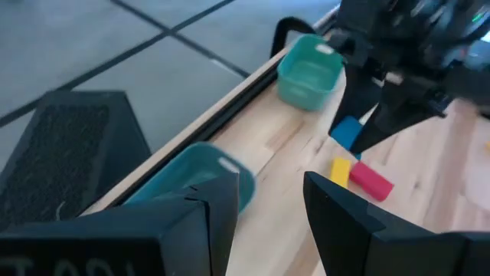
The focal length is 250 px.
Working up from the photo's lower edge, would the red block @ (373, 183) be met sooner than the small blue block @ (346, 131)?
A. yes
B. no
A
With equal real widths, which would appear narrower in the image: the red block @ (373, 183) or the small blue block @ (346, 131)?
A. the small blue block
B. the red block
B
Taking x to grow rightward, would the offset dx = x_centre - x_object for the red block @ (373, 183) be positive or negative?
A. positive
B. negative
B
Stretching a string straight from the camera to each, which of the red block @ (373, 183) or the small blue block @ (346, 131) needs less string?
A. the small blue block
B. the red block
A
